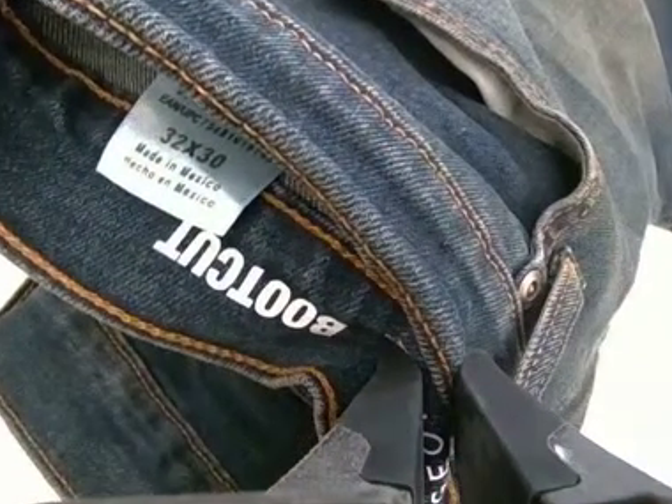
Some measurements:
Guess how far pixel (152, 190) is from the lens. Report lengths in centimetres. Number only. 10.9
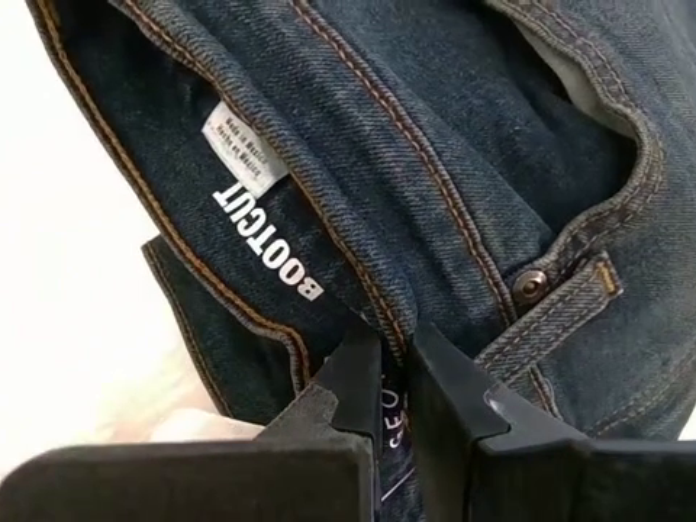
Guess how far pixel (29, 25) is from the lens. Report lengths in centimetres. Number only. 16.8
